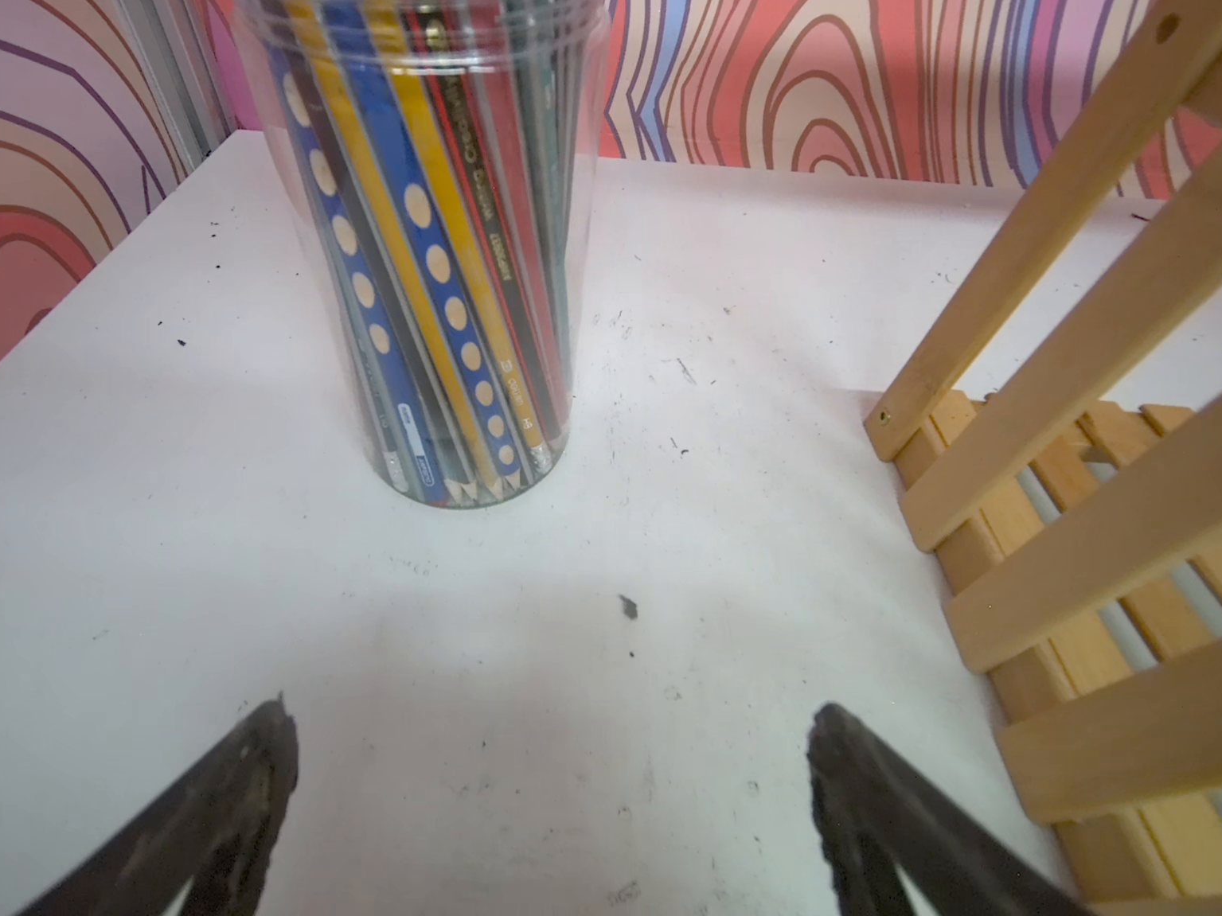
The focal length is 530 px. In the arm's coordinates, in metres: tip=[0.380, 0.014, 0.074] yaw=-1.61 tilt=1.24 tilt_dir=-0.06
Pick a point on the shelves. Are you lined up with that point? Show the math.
Shelves: pixel (1099, 539)
Going straight down, the gripper lands at: (529, 812)
Gap right in the image ~ 0.140 m
Gap up in the image ~ 0.044 m
Image right, in the arm's axes = (cos(yaw), sin(yaw)) = (cos(-1.61), sin(-1.61)) = (-0.039, -0.999)
Image up, in the arm's axes = (-sin(yaw), cos(yaw)) = (0.999, -0.039)
Move = gap right * image right + gap up * image up = 0.140 * (-0.039, -0.999) + 0.044 * (0.999, -0.039) = (0.038, -0.142) m
Target = tip + move = (0.380, 0.014) + (0.038, -0.142) = (0.418, -0.128) m
Length of the move = sqrt(0.038**2 + (-0.142)**2) = 0.147 m
Lined up (within 0.02 m)? 0.147 >= 0.02, so no
